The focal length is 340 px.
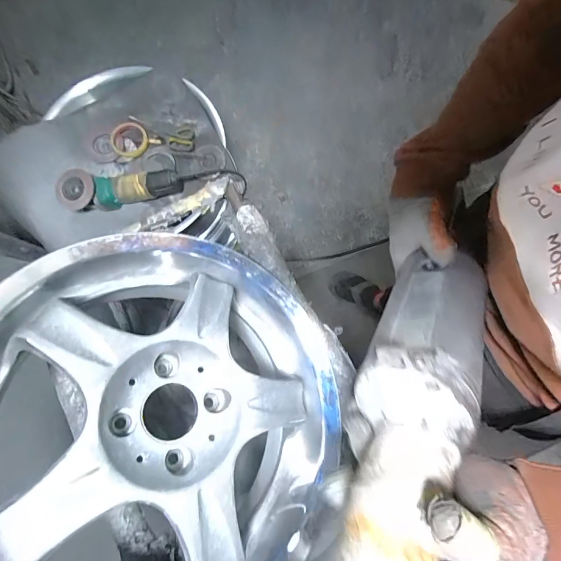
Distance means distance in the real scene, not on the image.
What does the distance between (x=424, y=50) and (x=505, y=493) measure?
5.401 feet

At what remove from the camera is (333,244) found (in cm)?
120.0

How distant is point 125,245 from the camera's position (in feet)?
1.270

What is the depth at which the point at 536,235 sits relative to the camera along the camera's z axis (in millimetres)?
280

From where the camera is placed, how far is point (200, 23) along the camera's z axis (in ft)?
4.129

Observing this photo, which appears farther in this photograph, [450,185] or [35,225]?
[35,225]

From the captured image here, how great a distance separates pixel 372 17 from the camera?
60.73 inches

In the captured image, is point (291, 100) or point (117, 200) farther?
point (291, 100)

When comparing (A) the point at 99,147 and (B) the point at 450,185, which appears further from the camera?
(A) the point at 99,147

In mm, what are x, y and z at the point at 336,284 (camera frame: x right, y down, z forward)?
(191, 14, 1173)

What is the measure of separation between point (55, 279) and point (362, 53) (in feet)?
5.616

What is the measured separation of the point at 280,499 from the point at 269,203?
39.27 inches

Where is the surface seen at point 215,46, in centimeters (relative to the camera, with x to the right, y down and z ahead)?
(-25.0, -90.1, 132.0)

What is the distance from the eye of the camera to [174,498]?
318mm

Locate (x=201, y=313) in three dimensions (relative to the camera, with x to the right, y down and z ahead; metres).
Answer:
(-0.092, 0.039, 0.398)

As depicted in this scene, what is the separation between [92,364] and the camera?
12.79 inches

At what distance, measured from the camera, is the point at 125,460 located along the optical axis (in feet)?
1.048

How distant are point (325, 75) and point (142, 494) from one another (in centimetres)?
168.0

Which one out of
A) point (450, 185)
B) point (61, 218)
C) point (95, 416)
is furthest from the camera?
point (61, 218)

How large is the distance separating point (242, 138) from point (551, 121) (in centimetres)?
112.1

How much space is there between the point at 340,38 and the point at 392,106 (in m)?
0.485

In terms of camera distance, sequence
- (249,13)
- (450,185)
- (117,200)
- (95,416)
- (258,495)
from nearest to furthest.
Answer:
(95,416) < (450,185) < (258,495) < (117,200) < (249,13)

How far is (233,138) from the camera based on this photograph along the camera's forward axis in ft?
4.129
